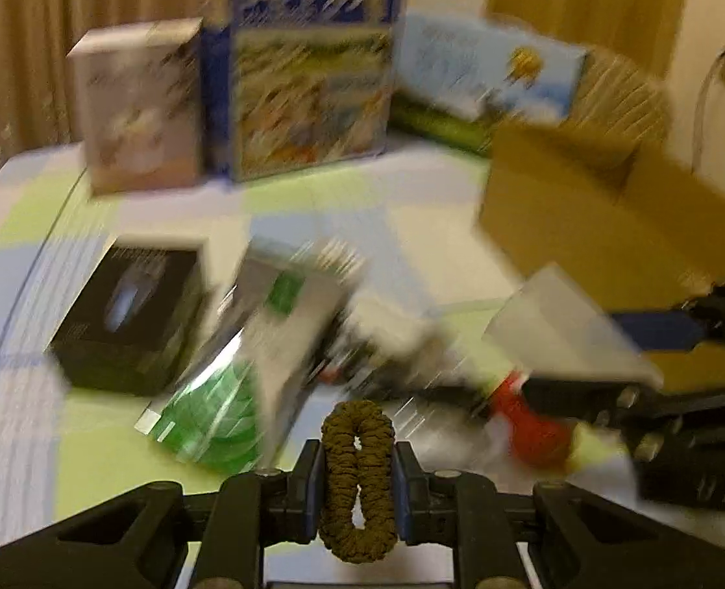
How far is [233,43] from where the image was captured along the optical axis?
1.413 ft

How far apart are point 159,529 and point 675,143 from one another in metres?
1.166

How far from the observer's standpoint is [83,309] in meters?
0.289

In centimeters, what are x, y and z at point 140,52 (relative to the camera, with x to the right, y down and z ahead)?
(-22.2, -25.0, 40.9)

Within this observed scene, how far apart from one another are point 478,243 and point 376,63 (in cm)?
26.1

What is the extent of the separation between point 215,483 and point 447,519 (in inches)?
7.63

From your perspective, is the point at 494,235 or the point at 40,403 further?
the point at 494,235

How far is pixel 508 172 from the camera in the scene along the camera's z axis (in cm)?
43.9

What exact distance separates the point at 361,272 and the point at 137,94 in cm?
30.0

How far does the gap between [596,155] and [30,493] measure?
60.1 cm

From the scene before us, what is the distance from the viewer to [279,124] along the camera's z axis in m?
0.524

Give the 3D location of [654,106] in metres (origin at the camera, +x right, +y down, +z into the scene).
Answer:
(0.616, -0.414, 0.838)

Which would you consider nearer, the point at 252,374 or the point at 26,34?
the point at 252,374

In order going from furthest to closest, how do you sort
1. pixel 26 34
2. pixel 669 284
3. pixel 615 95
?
pixel 26 34
pixel 615 95
pixel 669 284

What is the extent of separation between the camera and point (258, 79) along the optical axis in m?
0.473

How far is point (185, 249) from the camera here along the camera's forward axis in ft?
1.156

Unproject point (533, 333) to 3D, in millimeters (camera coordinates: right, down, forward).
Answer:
(68, 15, 185)

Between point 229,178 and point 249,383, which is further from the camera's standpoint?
point 229,178

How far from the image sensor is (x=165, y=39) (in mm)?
410

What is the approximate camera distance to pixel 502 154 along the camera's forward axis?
1.466 feet

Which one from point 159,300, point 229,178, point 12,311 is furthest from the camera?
point 229,178

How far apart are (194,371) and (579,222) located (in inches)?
11.67

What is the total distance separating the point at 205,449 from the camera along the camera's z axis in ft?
0.815
